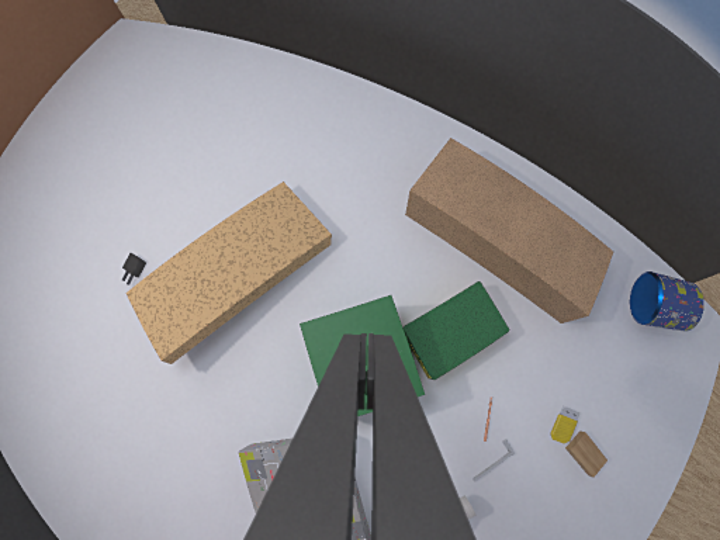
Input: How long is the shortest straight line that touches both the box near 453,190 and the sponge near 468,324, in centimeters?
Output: 3.1 centimetres.
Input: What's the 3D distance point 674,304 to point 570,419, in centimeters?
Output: 21.0 centimetres.
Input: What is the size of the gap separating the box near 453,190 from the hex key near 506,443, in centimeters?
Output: 16.3 centimetres.
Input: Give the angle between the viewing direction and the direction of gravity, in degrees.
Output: 16°.
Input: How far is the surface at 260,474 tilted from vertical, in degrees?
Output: 90°.
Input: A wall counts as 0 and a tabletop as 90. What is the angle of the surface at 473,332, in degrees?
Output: 90°.
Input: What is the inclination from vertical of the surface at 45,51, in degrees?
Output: 0°.
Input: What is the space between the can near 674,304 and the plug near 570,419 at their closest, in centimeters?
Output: 15.0 centimetres.
